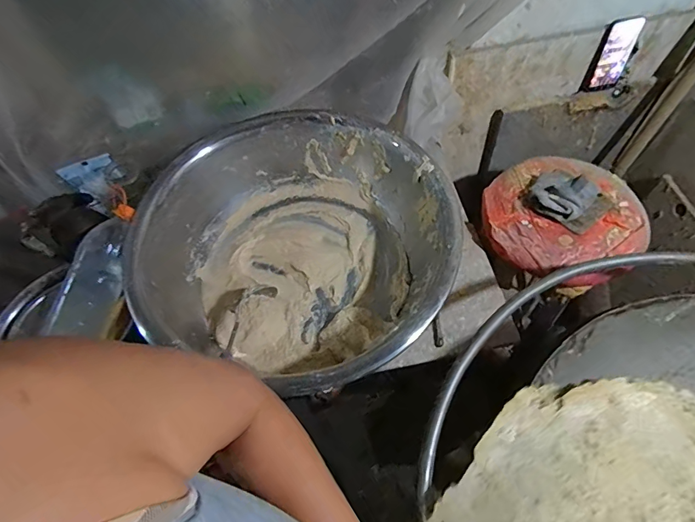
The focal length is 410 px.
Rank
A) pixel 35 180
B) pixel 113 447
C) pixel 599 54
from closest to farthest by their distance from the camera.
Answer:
pixel 113 447, pixel 599 54, pixel 35 180

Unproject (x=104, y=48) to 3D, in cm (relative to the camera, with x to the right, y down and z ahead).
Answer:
(-46.7, -40.9, 79.9)

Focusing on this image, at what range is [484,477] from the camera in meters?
0.50

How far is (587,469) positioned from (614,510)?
46mm

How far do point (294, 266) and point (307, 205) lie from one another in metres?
0.17

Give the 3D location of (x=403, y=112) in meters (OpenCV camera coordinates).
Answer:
(0.121, -0.325, 0.905)

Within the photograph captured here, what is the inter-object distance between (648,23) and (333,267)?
0.87 m

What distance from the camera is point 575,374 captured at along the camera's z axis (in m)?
0.55

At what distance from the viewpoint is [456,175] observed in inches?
46.10

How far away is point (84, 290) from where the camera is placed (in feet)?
2.56

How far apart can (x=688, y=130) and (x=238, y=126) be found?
1.07 meters

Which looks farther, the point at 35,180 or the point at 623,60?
the point at 35,180

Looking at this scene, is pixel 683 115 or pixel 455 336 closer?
pixel 455 336

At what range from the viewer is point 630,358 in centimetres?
55.6

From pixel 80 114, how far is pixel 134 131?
0.12 meters

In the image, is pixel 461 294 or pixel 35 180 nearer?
pixel 461 294

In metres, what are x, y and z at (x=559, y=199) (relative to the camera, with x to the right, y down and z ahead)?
(0.432, -0.125, 0.846)

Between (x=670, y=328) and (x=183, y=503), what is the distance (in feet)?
2.13

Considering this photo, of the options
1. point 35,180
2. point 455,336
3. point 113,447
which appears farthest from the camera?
point 35,180

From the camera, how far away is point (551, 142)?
1.10 meters

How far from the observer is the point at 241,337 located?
78.9 centimetres

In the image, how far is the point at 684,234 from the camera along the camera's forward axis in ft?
3.43

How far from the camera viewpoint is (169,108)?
3.074ft
